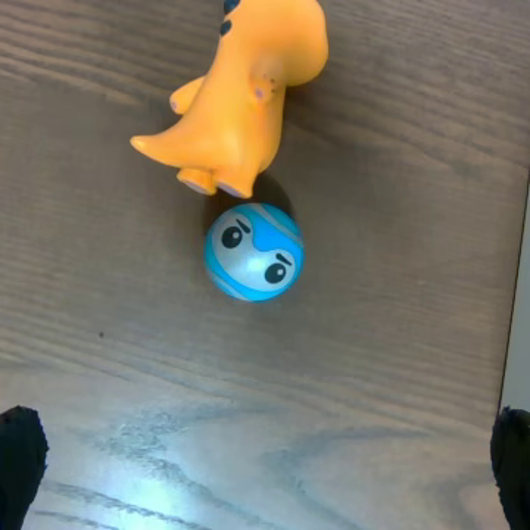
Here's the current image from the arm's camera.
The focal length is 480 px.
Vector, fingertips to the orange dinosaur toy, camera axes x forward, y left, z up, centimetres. 17.3, 2.4, 10.1
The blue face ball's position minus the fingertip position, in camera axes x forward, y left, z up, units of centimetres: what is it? 16.4, 0.4, 4.1
